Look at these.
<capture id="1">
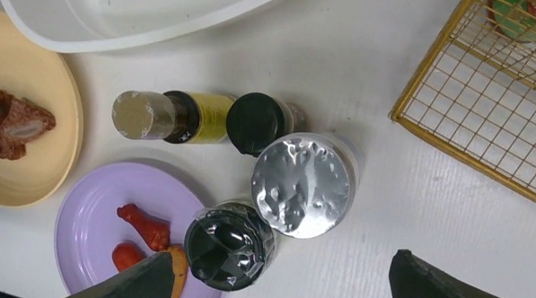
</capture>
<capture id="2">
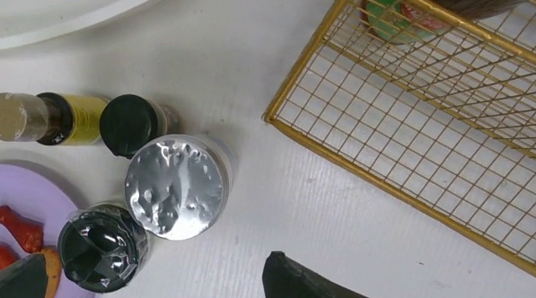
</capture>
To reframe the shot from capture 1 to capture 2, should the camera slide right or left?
Right
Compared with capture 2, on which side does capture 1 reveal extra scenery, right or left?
Left
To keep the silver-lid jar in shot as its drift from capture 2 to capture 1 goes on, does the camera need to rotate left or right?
Right
